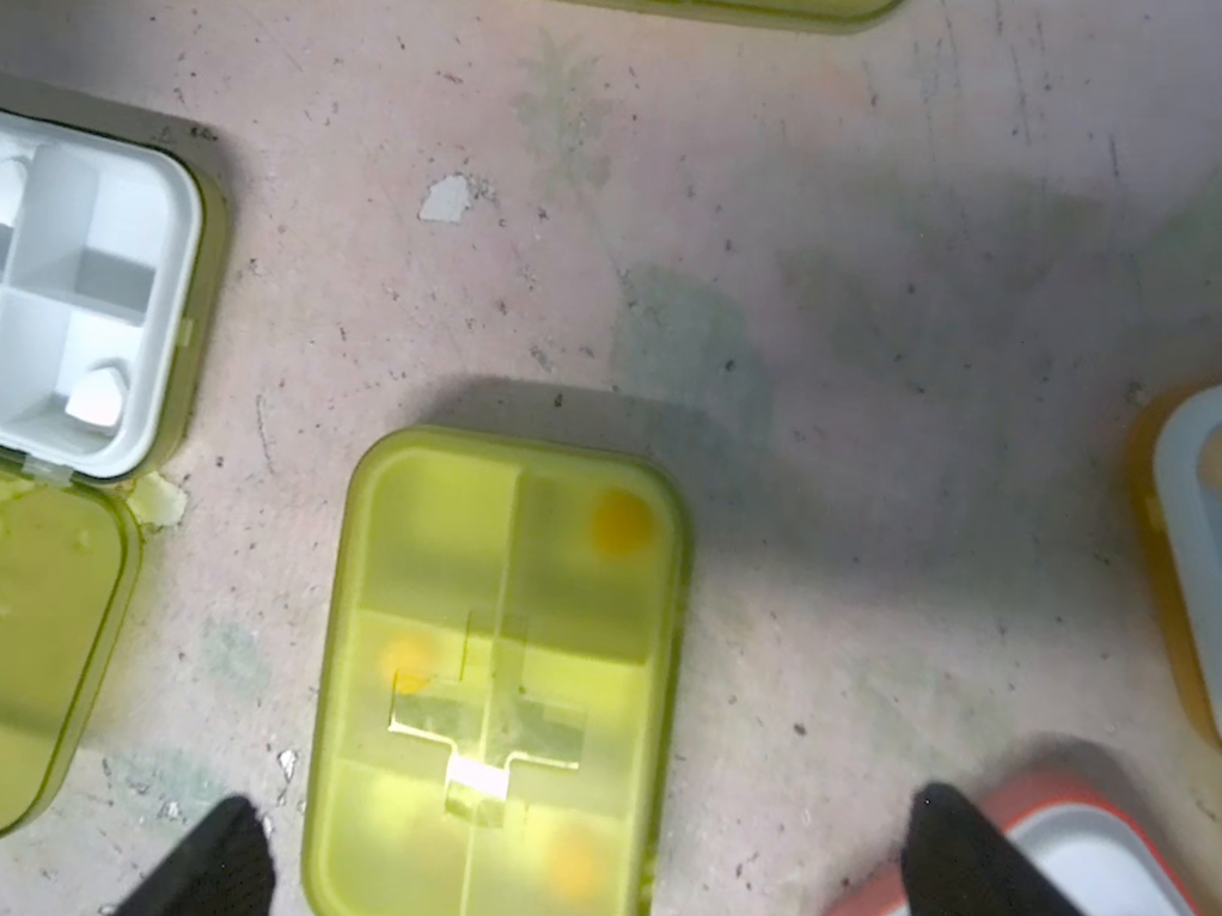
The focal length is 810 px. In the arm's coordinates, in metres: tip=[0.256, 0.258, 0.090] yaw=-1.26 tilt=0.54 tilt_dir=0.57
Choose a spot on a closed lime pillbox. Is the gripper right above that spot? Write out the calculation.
Closed lime pillbox: at (501, 715)
Going straight down, the gripper lands at: (613, 667)
Error right in the picture ≈ -0.022 m
Error up in the picture ≈ -0.010 m
Picture right, in the arm's axes = (cos(yaw), sin(yaw)) = (cos(-1.26), sin(-1.26)) = (0.306, -0.952)
Picture up, in the arm's axes = (-sin(yaw), cos(yaw)) = (0.952, 0.306)
Move = error right · picture right + error up · picture up = -0.022 · (0.306, -0.952) + (-0.010) · (0.952, 0.306) = (-0.016, 0.018) m
Target = tip + move = (0.256, 0.258) + (-0.016, 0.018) = (0.240, 0.276) m
Distance to move = √((-0.016)² + 0.018²) = 0.024 m
Lined up (within 0.02 m)? 0.024 ≥ 0.02, so no
